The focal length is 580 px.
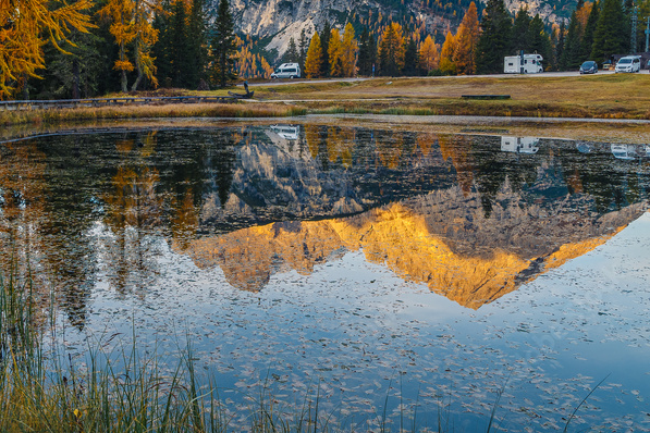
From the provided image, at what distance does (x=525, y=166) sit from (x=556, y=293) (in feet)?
40.1

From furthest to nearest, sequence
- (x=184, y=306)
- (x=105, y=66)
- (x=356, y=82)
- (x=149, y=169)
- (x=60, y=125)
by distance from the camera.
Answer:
(x=356, y=82)
(x=105, y=66)
(x=60, y=125)
(x=149, y=169)
(x=184, y=306)

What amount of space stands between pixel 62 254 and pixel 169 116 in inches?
1314

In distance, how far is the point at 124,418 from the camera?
387cm

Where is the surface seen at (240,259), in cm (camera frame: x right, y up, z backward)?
(-142, -70, -952)

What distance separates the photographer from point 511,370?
6.12 metres

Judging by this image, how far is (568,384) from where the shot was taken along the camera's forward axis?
5.91 m

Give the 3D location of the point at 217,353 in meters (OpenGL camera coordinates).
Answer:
(-1.13, -1.40, -6.02)

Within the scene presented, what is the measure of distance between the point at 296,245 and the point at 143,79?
4661cm

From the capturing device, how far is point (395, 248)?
34.4ft

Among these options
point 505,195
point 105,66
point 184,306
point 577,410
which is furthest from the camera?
point 105,66

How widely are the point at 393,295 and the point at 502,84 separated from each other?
5213cm

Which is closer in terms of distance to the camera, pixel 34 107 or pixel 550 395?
pixel 550 395

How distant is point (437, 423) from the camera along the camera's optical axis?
16.6 ft

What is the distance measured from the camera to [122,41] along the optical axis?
143 ft

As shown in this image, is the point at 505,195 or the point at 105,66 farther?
the point at 105,66

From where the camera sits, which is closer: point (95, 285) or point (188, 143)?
point (95, 285)

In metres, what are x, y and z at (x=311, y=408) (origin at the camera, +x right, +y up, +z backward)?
(-0.13, -1.66, -5.21)

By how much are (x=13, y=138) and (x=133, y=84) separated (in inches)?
1035

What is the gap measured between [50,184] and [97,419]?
1312 centimetres

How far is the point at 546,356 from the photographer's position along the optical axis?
652 cm

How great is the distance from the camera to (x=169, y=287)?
26.1 feet

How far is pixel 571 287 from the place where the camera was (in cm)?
879
